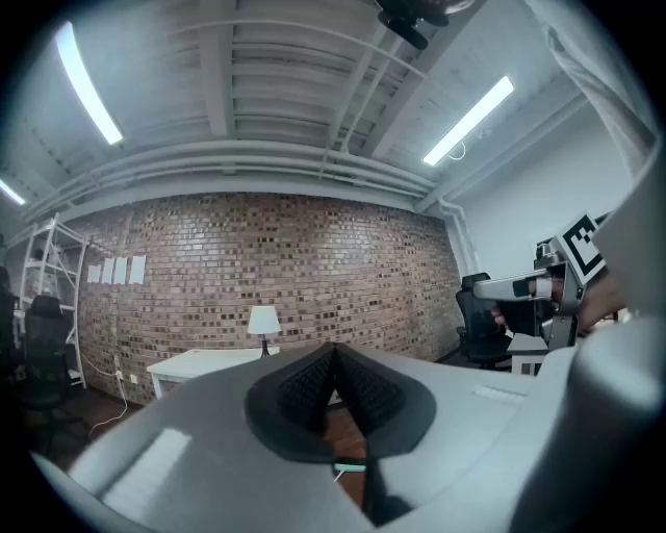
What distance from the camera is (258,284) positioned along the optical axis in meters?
1.368

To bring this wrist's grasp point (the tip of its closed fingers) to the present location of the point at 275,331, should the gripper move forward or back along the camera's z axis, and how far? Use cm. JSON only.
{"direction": "forward", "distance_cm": 80.8}

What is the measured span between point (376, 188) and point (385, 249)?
99.4 centimetres

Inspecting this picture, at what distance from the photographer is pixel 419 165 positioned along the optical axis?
6.548 ft

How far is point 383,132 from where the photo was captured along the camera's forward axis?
53.07 inches

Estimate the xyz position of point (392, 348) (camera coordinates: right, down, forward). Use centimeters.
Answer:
(70.4, 93.9, 161.5)

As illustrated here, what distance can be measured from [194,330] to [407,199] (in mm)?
3298

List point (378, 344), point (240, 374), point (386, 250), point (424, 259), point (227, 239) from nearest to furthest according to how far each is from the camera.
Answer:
point (240, 374) < point (227, 239) < point (378, 344) < point (386, 250) < point (424, 259)

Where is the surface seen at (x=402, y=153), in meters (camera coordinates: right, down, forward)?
(0.999, -1.603, 1.823)

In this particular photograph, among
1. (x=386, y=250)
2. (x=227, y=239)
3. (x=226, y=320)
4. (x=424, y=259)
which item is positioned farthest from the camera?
(x=424, y=259)

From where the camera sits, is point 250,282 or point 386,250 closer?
point 250,282

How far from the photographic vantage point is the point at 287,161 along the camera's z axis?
140.0cm

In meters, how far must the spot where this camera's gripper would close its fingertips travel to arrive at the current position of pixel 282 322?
1.395

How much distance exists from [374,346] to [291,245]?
1.384 meters

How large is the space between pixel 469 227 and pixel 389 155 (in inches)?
69.03

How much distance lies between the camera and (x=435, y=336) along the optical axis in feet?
6.115

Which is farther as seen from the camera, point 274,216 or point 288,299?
point 274,216

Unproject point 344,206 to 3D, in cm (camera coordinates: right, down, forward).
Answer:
(17.1, -76.6, 191.4)

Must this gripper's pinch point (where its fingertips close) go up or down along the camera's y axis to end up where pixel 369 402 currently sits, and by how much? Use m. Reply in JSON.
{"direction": "down", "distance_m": 0.018}

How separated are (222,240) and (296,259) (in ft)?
2.520

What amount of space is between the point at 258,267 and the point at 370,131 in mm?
2050

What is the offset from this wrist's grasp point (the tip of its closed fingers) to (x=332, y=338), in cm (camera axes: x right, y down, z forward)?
(0.2, 65.1, 133.6)

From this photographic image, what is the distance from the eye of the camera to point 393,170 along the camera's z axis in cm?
168.3

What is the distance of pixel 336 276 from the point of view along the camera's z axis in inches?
64.20

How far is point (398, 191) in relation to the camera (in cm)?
201.7

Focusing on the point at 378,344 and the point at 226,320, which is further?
the point at 378,344

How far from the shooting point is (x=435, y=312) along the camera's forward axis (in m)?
1.966
